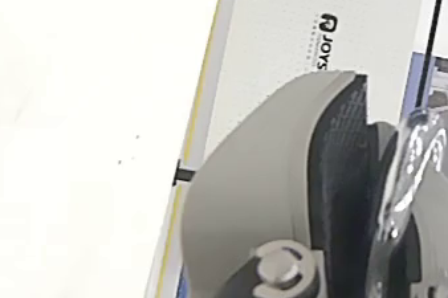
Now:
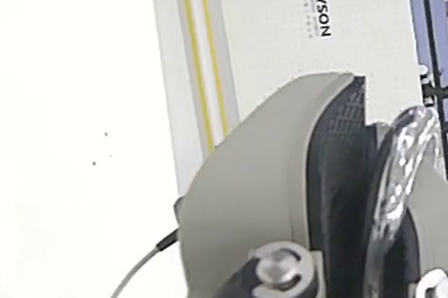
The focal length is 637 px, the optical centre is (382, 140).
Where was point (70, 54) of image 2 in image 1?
[140, 57]
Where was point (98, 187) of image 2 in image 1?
[114, 185]
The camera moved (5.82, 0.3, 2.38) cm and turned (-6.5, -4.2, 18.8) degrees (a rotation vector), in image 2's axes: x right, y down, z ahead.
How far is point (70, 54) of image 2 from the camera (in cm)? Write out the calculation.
In image 1: (140, 57)
Lens distortion: small
Corrected for the turn = (140, 57) rotated by (6.5, 4.2, -18.8) degrees = (163, 61)
Shift in x = 163 - 70 = 93 px
Pixels from centre = 163 - 382 = -219 px
Depth = (focal length * move right - pixels from centre * move ahead) / shift = (637 * 5.82 - (-219) * 2.38) / 93 = (3707.34 - (-521.22)) / 93 = 4228.56 / 93 = 45.5 cm
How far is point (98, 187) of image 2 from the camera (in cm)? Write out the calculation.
In image 1: (114, 185)
Lens distortion: small
Corrected for the turn = (114, 185) rotated by (6.5, 4.2, -18.8) degrees = (185, 187)
Shift in x = 185 - 98 = 87 px
Pixels from centre = 185 - 382 = -197 px
Depth = (focal length * move right - pixels from centre * move ahead) / shift = (637 * 5.82 - (-197) * 2.38) / 87 = (3707.34 - (-468.86)) / 87 = 4176.2 / 87 = 48.0 cm
